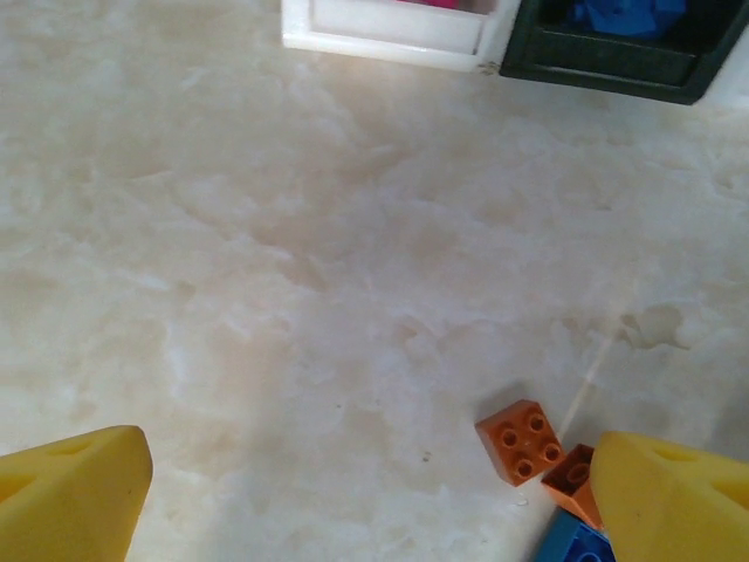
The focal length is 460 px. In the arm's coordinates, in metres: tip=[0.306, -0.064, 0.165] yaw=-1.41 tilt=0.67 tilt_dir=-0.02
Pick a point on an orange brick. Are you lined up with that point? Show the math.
Orange brick: pixel (523, 440)
Going straight down, the gripper lands at: (328, 408)
Offset right in the picture ≈ 0.097 m
Offset up in the picture ≈ -0.016 m
Picture right, in the arm's axes = (cos(yaw), sin(yaw)) = (cos(-1.41), sin(-1.41)) = (0.160, -0.987)
Picture up, in the arm's axes = (-sin(yaw), cos(yaw)) = (0.987, 0.160)
Move = offset right · picture right + offset up · picture up = 0.097 · (0.160, -0.987) + (-0.016) · (0.987, 0.160) = (0.000, -0.098) m
New position = tip + move = (0.306, -0.064) + (0.000, -0.098) = (0.306, -0.162) m
Length of the move = √(0.000² + (-0.098)²) = 0.098 m
Lined up (within 0.02 m)? 0.098 ≥ 0.02, so no
